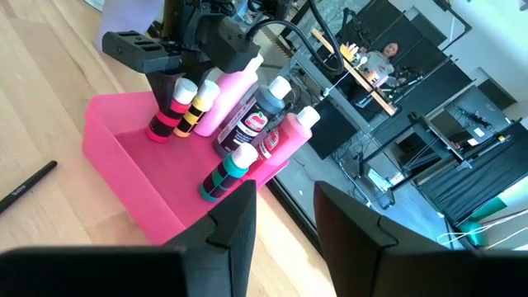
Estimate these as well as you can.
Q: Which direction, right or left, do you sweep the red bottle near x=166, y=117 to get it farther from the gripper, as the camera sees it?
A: left
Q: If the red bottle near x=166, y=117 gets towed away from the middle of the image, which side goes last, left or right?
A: right
